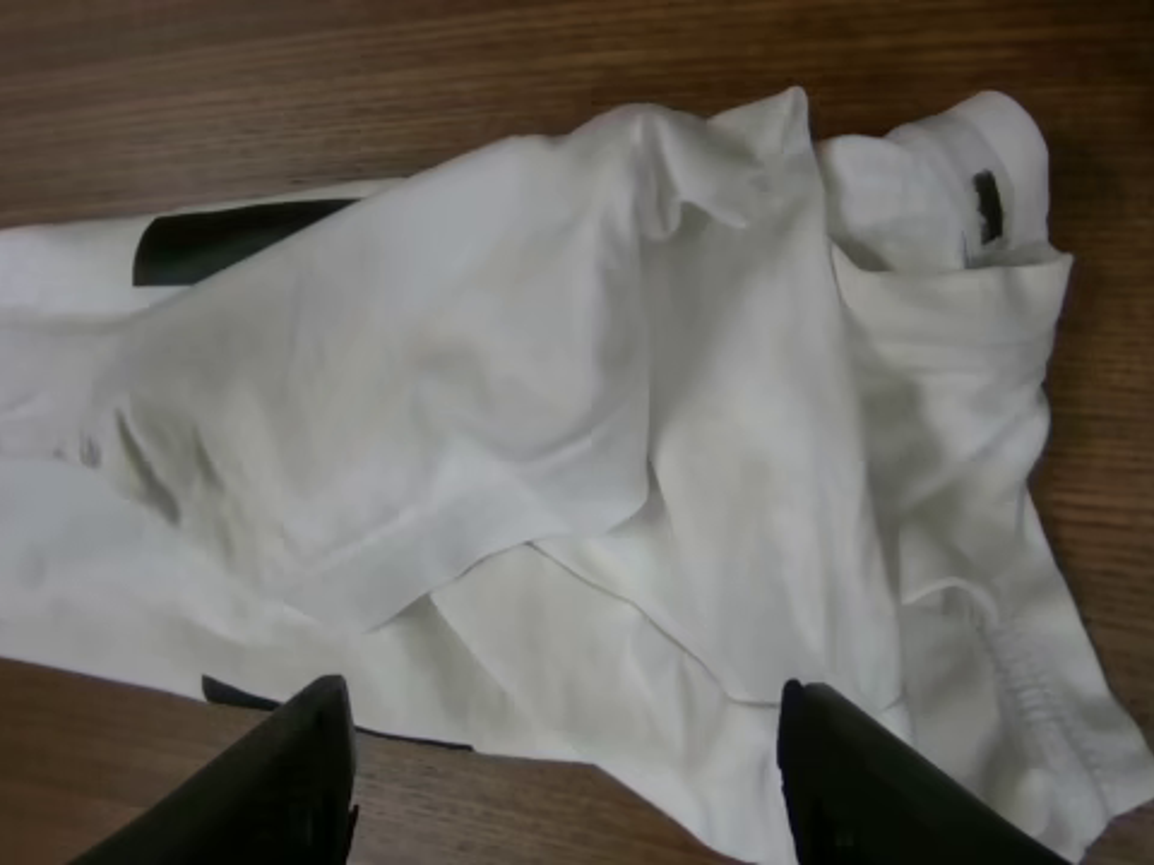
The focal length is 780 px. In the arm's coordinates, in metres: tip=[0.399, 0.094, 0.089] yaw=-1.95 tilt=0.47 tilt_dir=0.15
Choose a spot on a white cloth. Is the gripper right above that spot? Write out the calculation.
White cloth: at (561, 452)
Where the gripper would land: (670, 587)
Error right in the image ~ -0.022 m
Error up in the image ~ 0.028 m
Image right, in the arm's axes = (cos(yaw), sin(yaw)) = (cos(-1.95), sin(-1.95)) = (-0.370, -0.929)
Image up, in the arm's axes = (-sin(yaw), cos(yaw)) = (0.929, -0.370)
Move = error right * image right + error up * image up = -0.022 * (-0.370, -0.929) + 0.028 * (0.929, -0.370) = (0.034, 0.010) m
New position = tip + move = (0.399, 0.094) + (0.034, 0.010) = (0.433, 0.104) m
Length of the move = sqrt(0.034**2 + 0.010**2) = 0.035 m
Lined up (within 0.02 m)? 0.035 >= 0.02, so no
